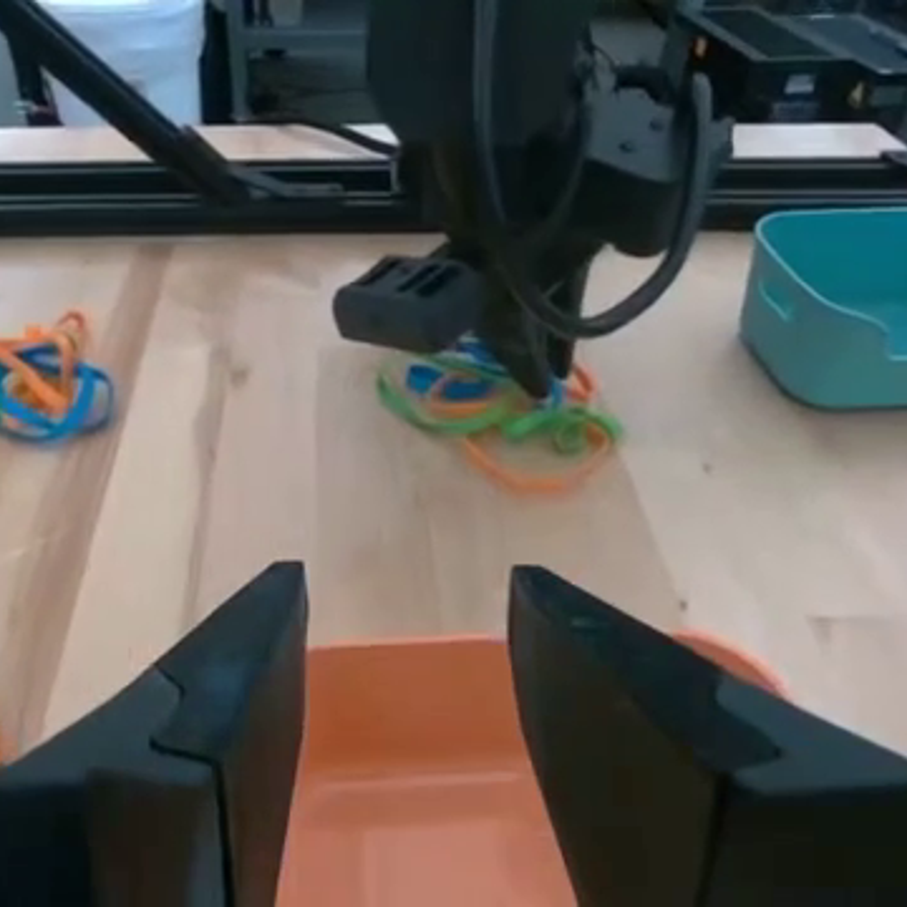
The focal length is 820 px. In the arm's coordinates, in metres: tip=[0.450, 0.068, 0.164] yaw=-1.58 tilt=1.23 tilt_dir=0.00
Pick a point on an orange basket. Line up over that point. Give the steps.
Orange basket: at (411, 772)
Spot straight below the gripper: below the picture
Error right in the picture ≈ 0.006 m
Error up in the picture ≈ 0.064 m
Picture right, in the arm's axes = (cos(yaw), sin(yaw)) = (cos(-1.58), sin(-1.58)) = (-0.009, -1.000)
Picture up, in the arm's axes = (-sin(yaw), cos(yaw)) = (1.000, -0.009)
Move = error right × picture right + error up × picture up = 0.006 × (-0.009, -1.000) + 0.064 × (1.000, -0.009) = (0.064, -0.007) m
Goal = tip + move = (0.450, 0.068) + (0.064, -0.007) = (0.514, 0.061) m
Length of the move = √(0.064² + (-0.007)²) = 0.064 m
Already lined up (within 0.02 m)? 0.064 ≥ 0.02, so no
